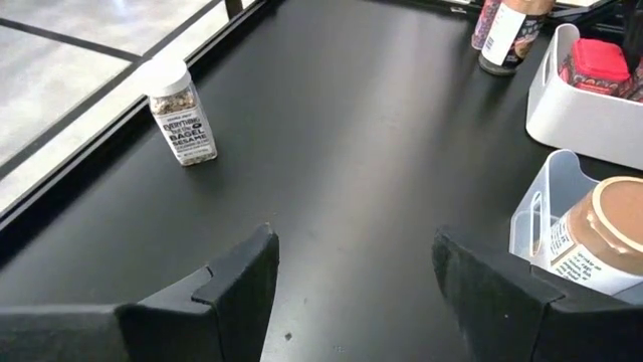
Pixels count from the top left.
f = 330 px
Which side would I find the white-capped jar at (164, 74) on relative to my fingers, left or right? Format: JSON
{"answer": "left"}
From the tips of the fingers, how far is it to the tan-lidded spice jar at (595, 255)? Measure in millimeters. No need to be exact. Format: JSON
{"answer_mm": 187}
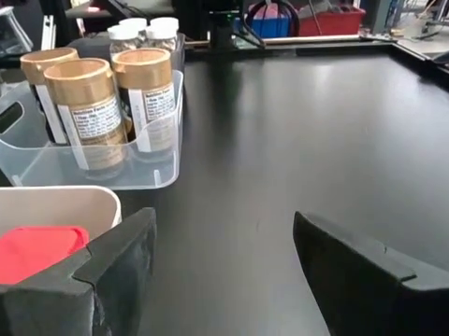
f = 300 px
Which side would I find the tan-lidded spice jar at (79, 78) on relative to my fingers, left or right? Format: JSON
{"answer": "left"}
